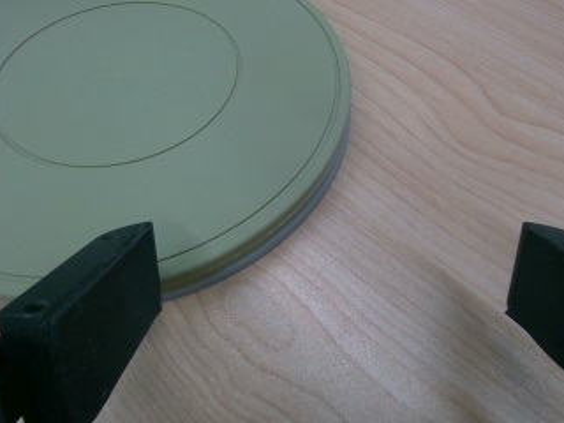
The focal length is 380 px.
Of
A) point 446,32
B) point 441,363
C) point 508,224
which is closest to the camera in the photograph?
point 441,363

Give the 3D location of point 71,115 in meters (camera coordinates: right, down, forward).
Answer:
(-0.060, -0.028, 0.113)

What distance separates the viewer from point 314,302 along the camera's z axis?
0.109m

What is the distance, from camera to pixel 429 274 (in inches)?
4.44

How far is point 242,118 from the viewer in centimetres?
12.6

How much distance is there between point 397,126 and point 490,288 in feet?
0.217

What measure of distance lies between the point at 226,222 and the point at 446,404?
0.075 meters

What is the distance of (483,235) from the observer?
0.390 feet

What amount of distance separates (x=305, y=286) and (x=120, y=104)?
76 mm

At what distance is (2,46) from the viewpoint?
0.135 meters

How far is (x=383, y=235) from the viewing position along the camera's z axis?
119 millimetres

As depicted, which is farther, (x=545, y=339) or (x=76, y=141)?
(x=76, y=141)

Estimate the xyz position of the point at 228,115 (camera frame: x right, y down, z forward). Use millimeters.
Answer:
(-17, -31, 127)

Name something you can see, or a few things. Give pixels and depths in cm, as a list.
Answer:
- plate [113, 113]: 11.3 cm

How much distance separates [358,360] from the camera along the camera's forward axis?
0.333 ft

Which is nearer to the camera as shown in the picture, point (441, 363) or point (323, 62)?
point (441, 363)

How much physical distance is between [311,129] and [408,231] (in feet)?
0.148

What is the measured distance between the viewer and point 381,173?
131 mm
